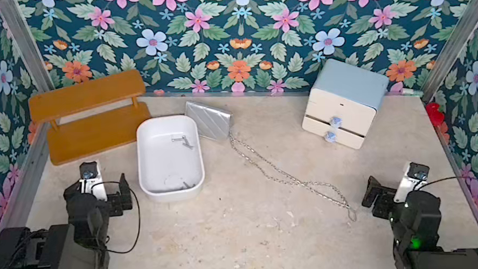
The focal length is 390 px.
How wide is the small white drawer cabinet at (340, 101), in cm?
18.0
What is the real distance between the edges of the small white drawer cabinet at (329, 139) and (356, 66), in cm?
21.2
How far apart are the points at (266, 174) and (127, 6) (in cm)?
57.4
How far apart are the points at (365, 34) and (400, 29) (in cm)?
9.3
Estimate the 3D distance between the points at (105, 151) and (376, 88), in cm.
75.2
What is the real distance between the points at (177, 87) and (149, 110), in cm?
12.4
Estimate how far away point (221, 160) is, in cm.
108.2
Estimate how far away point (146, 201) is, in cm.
98.6
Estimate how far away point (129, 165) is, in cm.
105.8
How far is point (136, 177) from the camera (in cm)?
96.6
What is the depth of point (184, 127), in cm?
108.1
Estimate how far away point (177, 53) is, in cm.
114.8
